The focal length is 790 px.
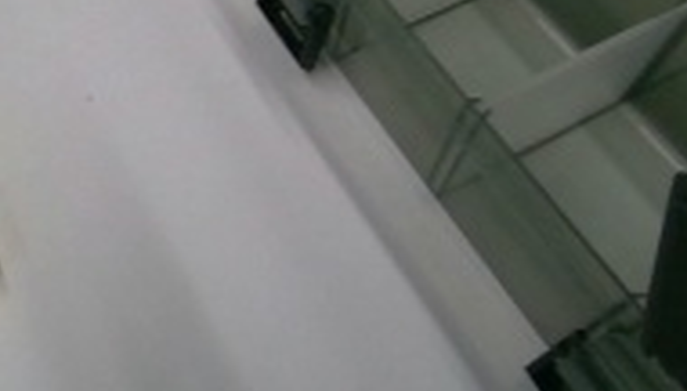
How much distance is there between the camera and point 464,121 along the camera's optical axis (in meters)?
0.177

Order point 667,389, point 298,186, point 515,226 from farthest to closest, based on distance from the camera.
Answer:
point 298,186 → point 515,226 → point 667,389

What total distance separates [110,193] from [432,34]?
0.337 ft

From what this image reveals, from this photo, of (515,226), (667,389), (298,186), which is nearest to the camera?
(667,389)

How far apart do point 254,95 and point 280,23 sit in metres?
0.022

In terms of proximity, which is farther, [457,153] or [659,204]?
[659,204]

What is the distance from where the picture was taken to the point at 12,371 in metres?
0.174

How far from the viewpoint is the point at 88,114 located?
207mm

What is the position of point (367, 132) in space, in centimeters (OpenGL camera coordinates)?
(0.5, 1.7, -21.6)

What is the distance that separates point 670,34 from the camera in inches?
8.03

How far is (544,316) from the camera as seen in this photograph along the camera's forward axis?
18.8 centimetres

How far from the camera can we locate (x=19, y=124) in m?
0.202

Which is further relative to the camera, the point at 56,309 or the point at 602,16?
the point at 602,16

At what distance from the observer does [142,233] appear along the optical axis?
0.636ft

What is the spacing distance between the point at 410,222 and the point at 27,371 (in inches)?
3.93

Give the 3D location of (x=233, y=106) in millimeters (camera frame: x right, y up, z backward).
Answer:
(-30, 24, -214)

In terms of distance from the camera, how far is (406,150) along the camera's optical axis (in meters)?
0.210

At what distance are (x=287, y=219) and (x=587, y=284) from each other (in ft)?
0.230

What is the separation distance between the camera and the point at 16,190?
194 mm

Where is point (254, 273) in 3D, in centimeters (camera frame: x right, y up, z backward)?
(-2.2, -1.9, -19.3)

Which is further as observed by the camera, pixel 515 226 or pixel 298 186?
pixel 298 186
